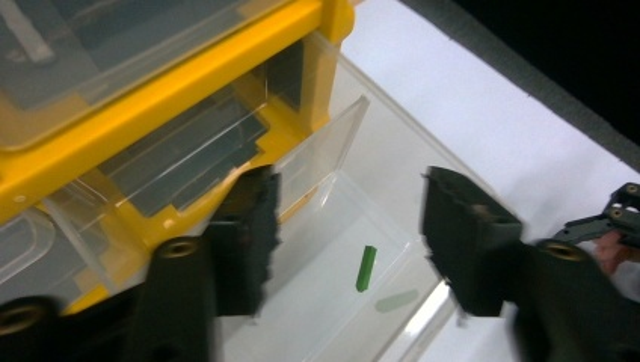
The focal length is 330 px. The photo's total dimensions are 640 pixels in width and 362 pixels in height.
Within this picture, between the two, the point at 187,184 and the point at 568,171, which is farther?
the point at 568,171

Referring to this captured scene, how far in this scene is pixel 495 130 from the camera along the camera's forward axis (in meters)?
0.383

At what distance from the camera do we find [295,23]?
0.418 ft

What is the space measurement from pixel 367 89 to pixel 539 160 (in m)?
0.328

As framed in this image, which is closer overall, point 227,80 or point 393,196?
point 227,80

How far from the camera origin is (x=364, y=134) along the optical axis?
162 mm

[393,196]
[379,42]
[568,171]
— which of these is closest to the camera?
[393,196]

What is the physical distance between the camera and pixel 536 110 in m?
0.401

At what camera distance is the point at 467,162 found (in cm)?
36.1

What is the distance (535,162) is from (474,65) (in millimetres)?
147

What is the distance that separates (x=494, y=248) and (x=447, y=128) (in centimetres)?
33.4

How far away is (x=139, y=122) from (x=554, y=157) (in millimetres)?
425

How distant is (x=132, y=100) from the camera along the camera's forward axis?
0.337ft

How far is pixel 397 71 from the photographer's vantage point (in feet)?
1.339

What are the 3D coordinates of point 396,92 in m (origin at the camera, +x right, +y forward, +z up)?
(0.092, 0.394, 0.107)

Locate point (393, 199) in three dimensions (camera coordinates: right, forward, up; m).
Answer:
(0.040, 0.181, -0.010)

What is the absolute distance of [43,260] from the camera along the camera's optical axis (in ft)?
0.407

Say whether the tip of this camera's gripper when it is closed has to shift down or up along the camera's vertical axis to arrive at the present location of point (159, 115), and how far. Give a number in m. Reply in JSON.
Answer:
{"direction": "up", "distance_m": 0.029}

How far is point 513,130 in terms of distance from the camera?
38.6cm

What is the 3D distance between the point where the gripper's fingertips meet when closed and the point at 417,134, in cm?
4.4

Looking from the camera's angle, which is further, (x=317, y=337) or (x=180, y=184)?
(x=317, y=337)

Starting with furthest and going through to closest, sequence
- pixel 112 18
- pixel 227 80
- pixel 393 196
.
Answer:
pixel 393 196 → pixel 227 80 → pixel 112 18

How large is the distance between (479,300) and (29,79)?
12.0 cm

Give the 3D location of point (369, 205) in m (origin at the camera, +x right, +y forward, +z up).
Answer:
(0.030, 0.202, -0.015)

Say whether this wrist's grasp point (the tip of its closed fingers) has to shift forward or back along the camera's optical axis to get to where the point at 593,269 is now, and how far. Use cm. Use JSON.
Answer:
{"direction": "back", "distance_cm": 5.2}

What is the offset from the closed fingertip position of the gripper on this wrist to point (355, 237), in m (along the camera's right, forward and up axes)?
(0.024, 0.199, -0.046)

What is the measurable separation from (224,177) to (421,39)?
35.9 cm
